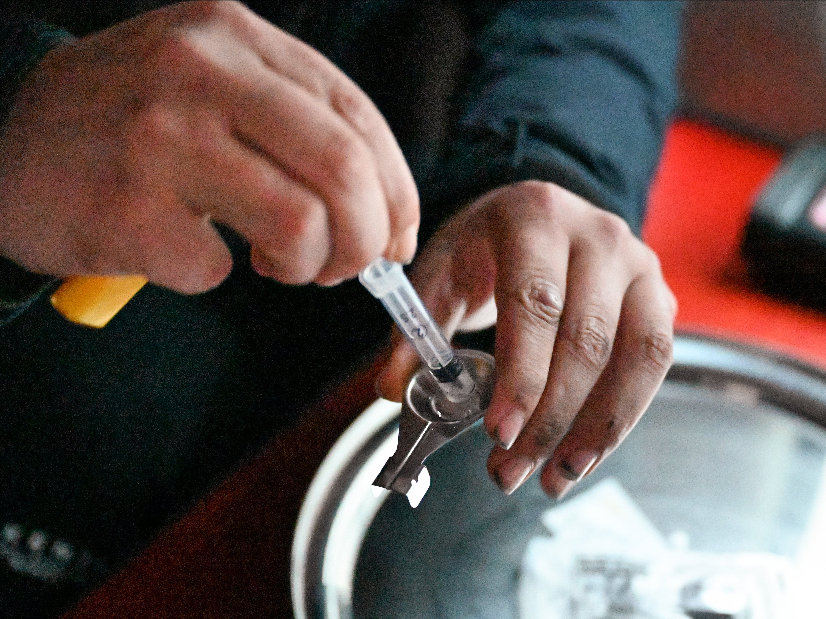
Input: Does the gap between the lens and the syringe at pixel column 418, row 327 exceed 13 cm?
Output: Yes
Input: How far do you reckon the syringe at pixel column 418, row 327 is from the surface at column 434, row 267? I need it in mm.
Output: 56 mm
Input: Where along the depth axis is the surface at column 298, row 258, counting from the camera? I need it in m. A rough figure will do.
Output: 0.25 m
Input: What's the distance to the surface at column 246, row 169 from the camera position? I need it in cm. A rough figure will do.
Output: 24 cm
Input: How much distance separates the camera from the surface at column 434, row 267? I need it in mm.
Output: 348 mm
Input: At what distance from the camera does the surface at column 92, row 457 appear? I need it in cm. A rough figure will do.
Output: 41 cm
